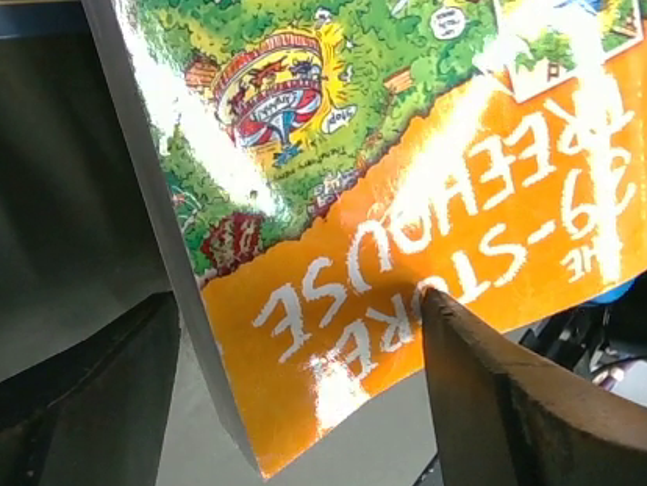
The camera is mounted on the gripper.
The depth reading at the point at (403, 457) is 28.4 centimeters.
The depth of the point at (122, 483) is 10.4 centimeters.
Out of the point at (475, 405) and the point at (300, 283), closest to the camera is the point at (475, 405).
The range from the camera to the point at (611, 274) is 17.3 centimeters.
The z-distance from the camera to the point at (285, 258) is 12.9 centimeters.
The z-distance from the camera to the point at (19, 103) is 12.4 centimeters.
